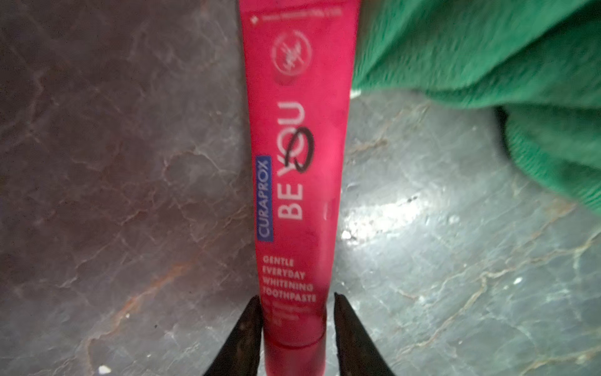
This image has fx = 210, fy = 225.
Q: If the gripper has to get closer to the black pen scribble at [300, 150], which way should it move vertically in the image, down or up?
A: up
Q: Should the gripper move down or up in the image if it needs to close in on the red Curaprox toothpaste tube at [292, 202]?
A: up
